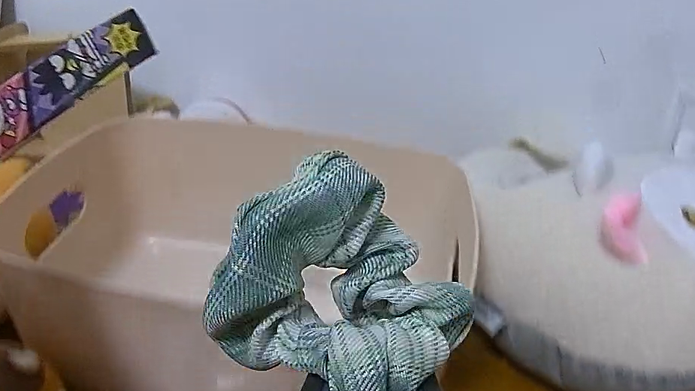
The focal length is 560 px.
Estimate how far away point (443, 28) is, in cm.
51.2
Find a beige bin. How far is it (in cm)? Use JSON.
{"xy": [110, 304], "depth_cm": 25.6}
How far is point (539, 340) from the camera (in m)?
0.34
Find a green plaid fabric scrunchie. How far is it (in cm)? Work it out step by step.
Pixel: (397, 328)
Edges: (238, 210), (427, 376)
Span in pixels = √((427 − 238)² + (376 − 210)²) = 252 px
Real span ≈ 5.9 cm
Depth = focal length × real span ÷ span in pixels = 560 × 5.9 ÷ 252 = 13.1 cm
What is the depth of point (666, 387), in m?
0.31
